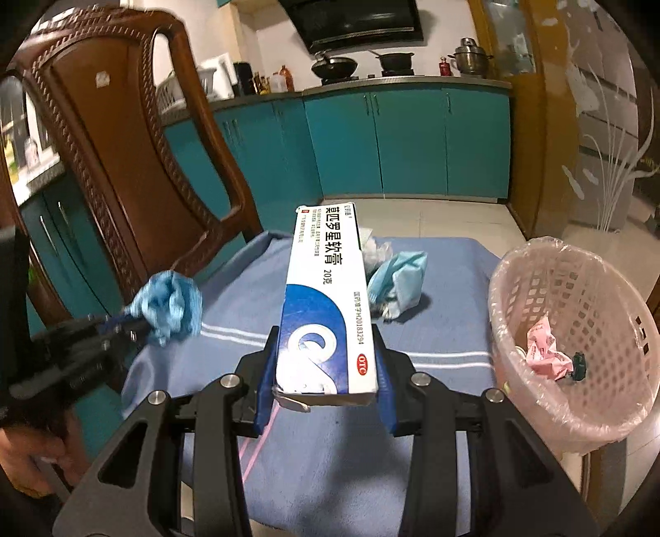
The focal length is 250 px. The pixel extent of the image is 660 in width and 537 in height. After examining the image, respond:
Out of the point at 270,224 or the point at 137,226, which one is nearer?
the point at 137,226

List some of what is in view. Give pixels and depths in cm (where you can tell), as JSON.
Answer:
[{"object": "basket", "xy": [578, 331]}, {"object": "box", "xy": [326, 306], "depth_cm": 11.1}]

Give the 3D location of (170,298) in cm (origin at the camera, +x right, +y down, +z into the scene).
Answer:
(-11.3, 2.2, 15.8)

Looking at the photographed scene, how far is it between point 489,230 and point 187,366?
4.533ft

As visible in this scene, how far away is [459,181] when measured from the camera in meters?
1.335

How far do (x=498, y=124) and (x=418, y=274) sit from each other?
1424 millimetres

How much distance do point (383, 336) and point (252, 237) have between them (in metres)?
0.316

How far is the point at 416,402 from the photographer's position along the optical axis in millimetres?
68

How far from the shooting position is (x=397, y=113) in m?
1.214

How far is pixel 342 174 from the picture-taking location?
1.575 m

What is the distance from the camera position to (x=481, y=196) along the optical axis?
4.372 ft

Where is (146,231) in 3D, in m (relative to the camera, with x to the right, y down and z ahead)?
(-0.239, -0.049, 0.273)

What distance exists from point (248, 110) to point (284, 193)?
47.8cm

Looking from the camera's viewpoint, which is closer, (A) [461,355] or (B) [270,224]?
(A) [461,355]

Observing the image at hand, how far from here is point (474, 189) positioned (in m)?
1.323

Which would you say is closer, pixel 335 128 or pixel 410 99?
pixel 410 99

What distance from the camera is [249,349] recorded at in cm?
29.1

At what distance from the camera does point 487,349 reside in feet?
0.710
